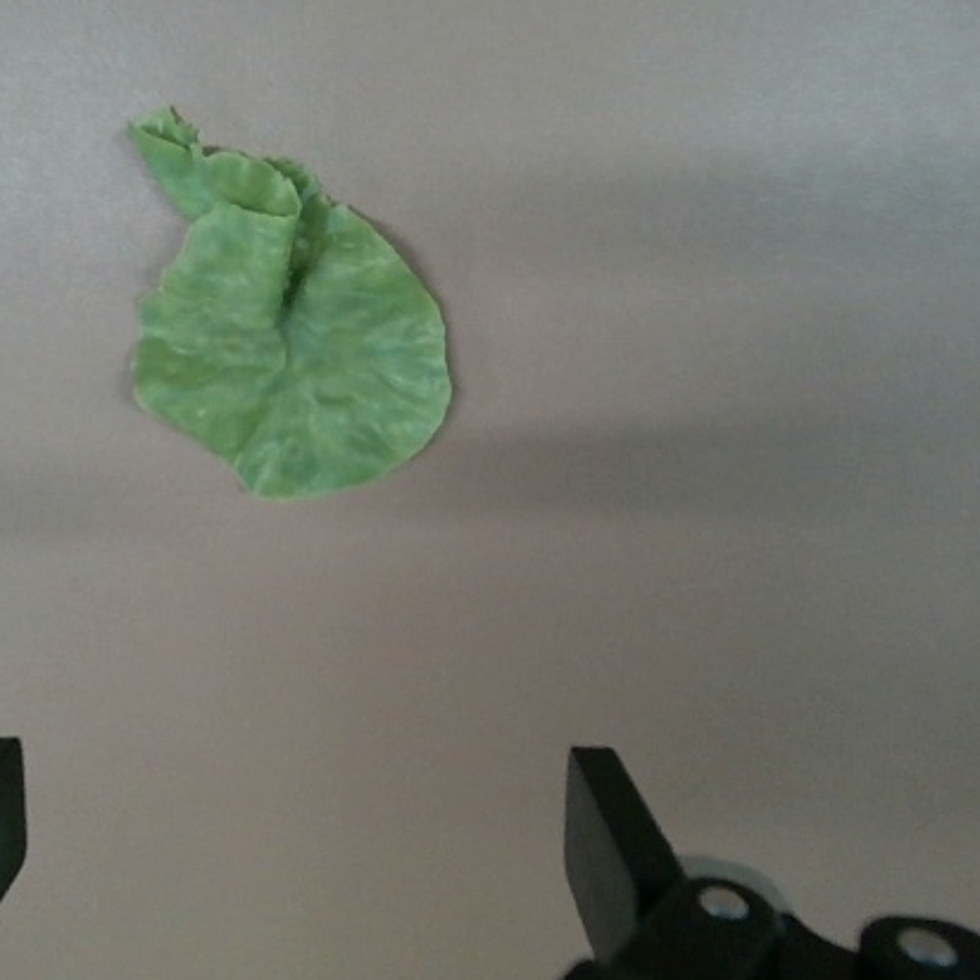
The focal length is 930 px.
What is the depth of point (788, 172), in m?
0.32
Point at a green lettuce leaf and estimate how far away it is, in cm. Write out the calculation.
Location: (291, 348)
Edges: (171, 423), (340, 205)
Size in the image = sqrt((340 - 171)^2 + (423 - 205)^2) = 276 px
True size: about 9.9 cm
Distance = focal length * true size / size in the image = 930 * 9.9 / 276 = 33.4 cm
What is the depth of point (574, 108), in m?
0.32
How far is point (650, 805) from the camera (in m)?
0.39
